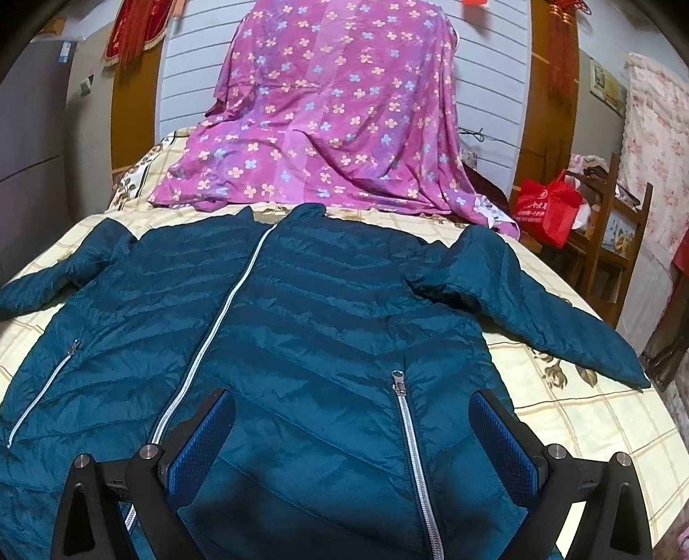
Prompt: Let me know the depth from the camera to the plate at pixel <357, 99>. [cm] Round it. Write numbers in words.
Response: not in this picture

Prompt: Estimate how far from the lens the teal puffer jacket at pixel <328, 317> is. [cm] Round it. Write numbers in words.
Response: twenty-eight centimetres

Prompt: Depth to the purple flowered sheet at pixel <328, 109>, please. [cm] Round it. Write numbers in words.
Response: ninety-two centimetres

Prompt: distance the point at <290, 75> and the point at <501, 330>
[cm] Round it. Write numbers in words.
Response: one hundred ten centimetres

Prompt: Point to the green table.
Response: not visible

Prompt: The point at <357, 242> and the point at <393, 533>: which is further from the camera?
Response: the point at <357, 242>

